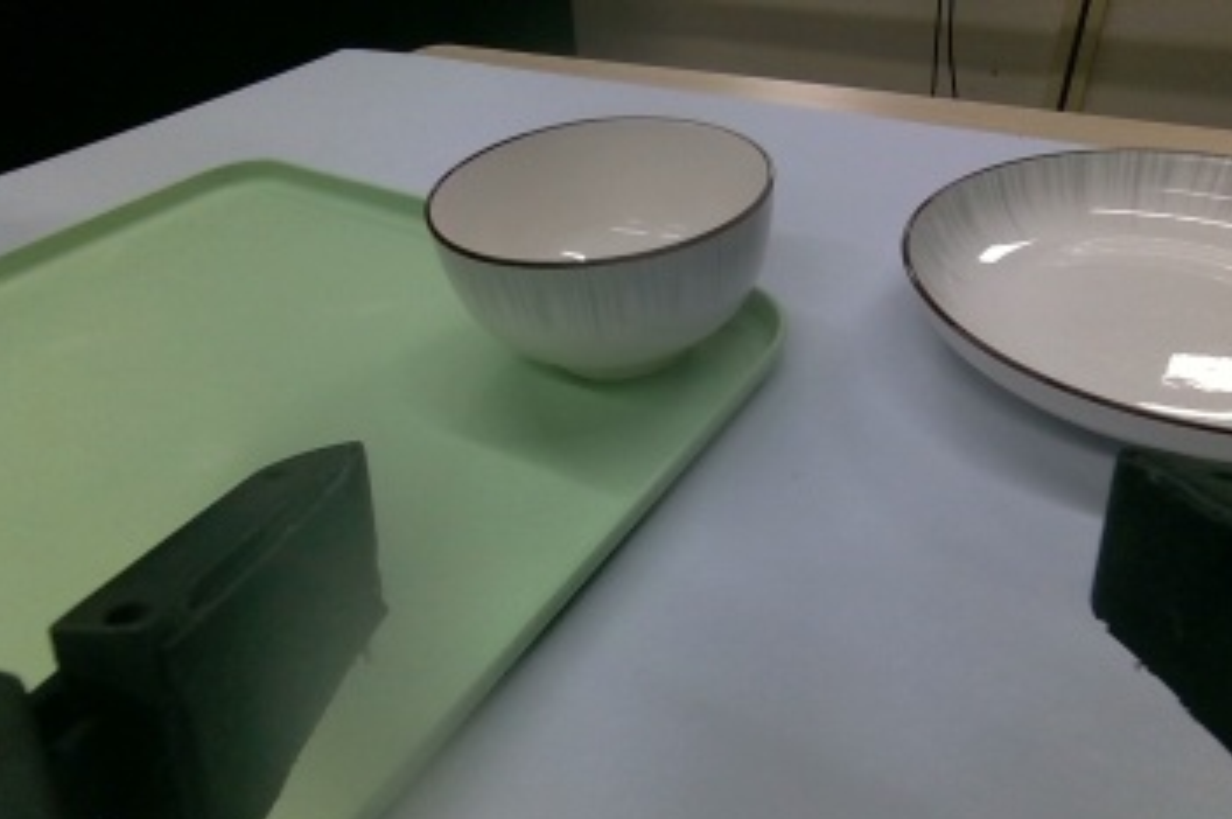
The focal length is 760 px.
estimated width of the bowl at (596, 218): 3.9 inches
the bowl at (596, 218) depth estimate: 11.9 inches
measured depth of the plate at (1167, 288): 11.2 inches
